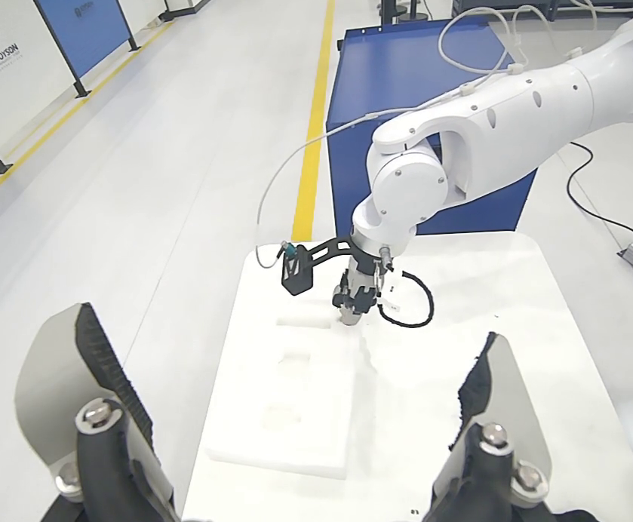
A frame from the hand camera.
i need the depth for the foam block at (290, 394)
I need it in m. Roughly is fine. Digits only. 0.51
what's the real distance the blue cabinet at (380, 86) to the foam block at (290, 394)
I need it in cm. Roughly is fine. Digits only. 68
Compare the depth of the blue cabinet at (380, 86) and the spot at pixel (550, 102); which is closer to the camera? spot at pixel (550, 102)
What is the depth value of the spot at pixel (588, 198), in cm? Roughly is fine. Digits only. 176
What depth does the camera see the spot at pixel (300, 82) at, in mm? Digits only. 3167
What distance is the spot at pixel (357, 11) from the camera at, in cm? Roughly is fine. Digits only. 445
